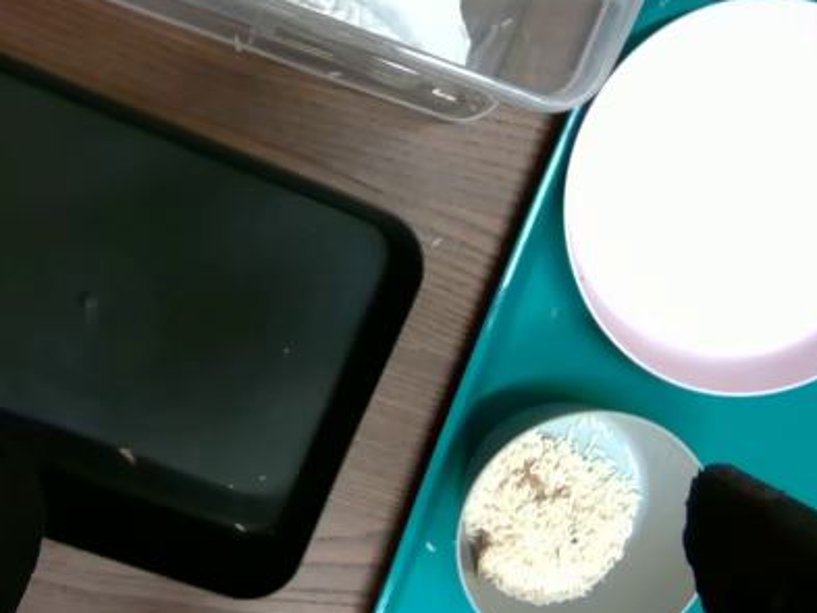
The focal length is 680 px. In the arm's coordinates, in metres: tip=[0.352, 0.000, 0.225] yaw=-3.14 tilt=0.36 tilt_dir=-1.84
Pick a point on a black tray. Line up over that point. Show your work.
Black tray: at (21, 277)
Where the gripper would land: (318, 269)
Gap right in the image ≈ -0.137 m
Gap up in the image ≈ -0.004 m
Image right, in the arm's axes = (cos(yaw), sin(yaw)) = (cos(-3.14), sin(-3.14)) = (-1.000, -0.002)
Image up, in the arm's axes = (-sin(yaw), cos(yaw)) = (0.002, -1.000)
Move = gap right × image right + gap up × image up = -0.137 × (-1.000, -0.002) + (-0.004) × (0.002, -1.000) = (0.137, 0.004) m
New position = tip + move = (0.352, 0.000) + (0.137, 0.004) = (0.489, 0.004) m
Distance to move = √(0.137² + 0.004²) = 0.137 m
Lined up before the move (within 0.02 m)? 0.137 ≥ 0.02, so no
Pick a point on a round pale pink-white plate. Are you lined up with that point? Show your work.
Round pale pink-white plate: at (755, 177)
Where the gripper would land: (318, 269)
Gap right in the image ≈ 0.214 m
Gap up in the image ≈ 0.046 m
Image right, in the arm's axes = (cos(yaw), sin(yaw)) = (cos(-3.14), sin(-3.14)) = (-1.000, -0.002)
Image up, in the arm's axes = (-sin(yaw), cos(yaw)) = (0.002, -1.000)
Move = gap right × image right + gap up × image up = 0.214 × (-1.000, -0.002) + 0.046 × (0.002, -1.000) = (-0.214, -0.046) m
New position = tip + move = (0.352, 0.000) + (-0.214, -0.046) = (0.138, -0.046) m
Distance to move = √((-0.214)² + (-0.046)²) = 0.219 m
Lined up (within 0.02 m)? 0.219 ≥ 0.02, so no
